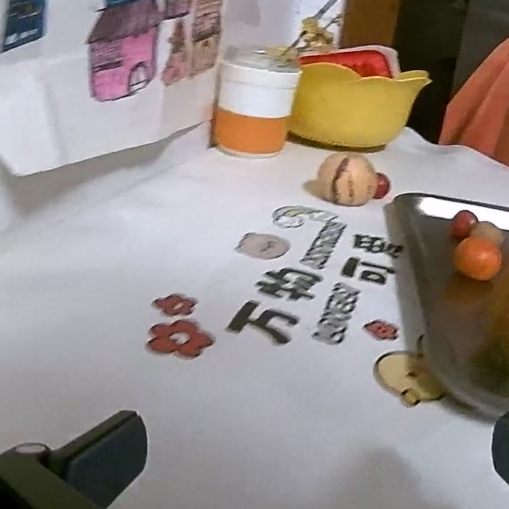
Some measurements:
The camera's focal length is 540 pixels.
- the striped tan fruit width: 5 centimeters
- the yellow bowl-the striped tan fruit closer to camera: the striped tan fruit
